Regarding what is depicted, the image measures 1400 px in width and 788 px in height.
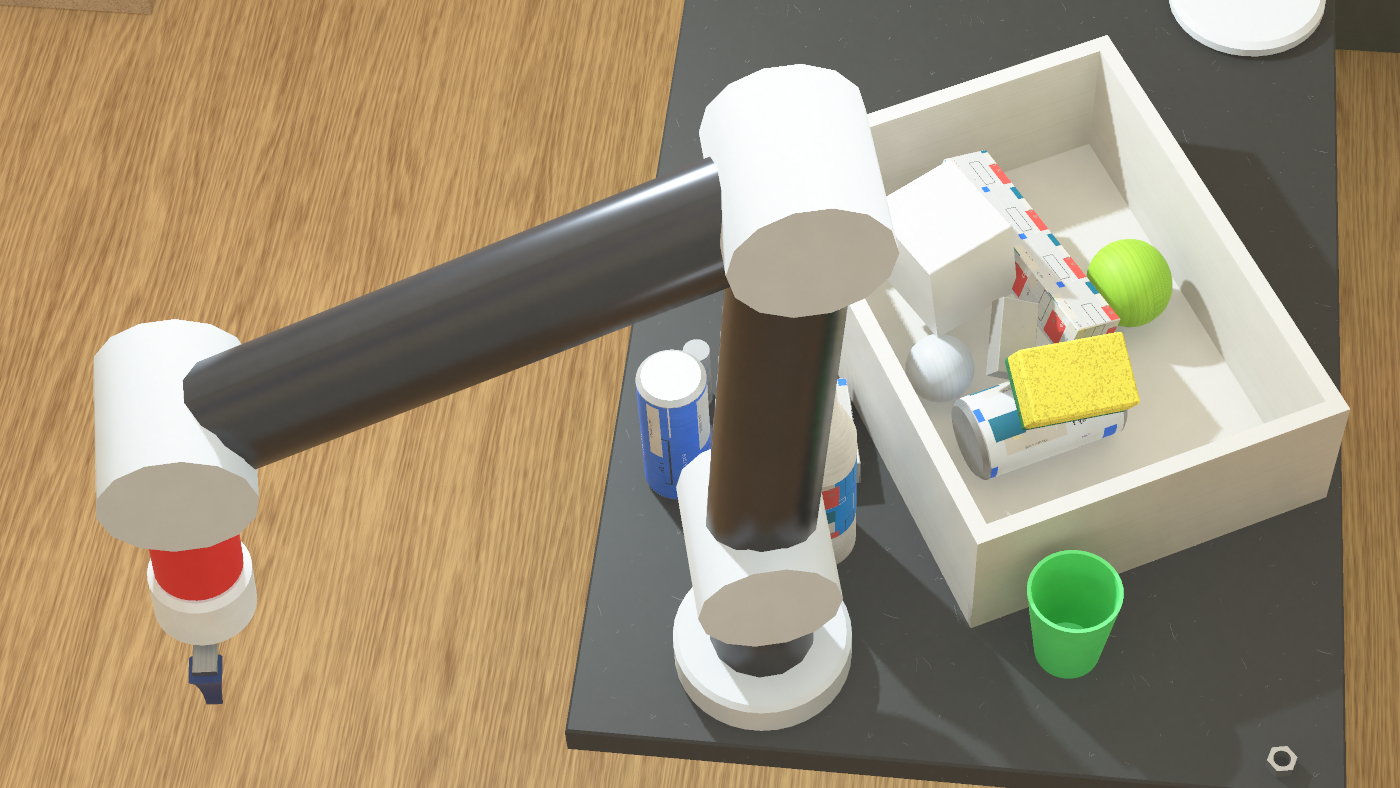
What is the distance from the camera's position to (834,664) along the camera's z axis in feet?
6.63

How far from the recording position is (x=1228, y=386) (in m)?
2.19

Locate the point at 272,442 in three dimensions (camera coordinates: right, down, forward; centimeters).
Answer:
(-26.4, 3.0, 170.6)

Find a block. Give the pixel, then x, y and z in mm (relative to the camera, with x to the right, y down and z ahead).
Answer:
(1010,332), at (236, -47, 2102)

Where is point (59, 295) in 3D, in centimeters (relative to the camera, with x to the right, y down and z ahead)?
(-77.1, -11.9, 332.8)

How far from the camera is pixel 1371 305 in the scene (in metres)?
3.24

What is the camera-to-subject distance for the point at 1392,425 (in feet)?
10.32

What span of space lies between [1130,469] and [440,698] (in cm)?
108.3

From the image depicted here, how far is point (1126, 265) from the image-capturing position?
2.17m

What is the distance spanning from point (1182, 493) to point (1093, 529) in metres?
0.07

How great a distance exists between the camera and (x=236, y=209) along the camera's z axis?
11.131ft

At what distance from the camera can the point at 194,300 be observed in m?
3.31

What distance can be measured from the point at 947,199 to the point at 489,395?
1183mm

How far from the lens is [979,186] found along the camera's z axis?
219.5cm

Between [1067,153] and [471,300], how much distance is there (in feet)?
2.71

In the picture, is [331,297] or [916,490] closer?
[916,490]

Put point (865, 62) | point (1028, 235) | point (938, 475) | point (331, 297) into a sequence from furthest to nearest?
point (331, 297)
point (865, 62)
point (1028, 235)
point (938, 475)

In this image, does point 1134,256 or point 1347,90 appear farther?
point 1347,90
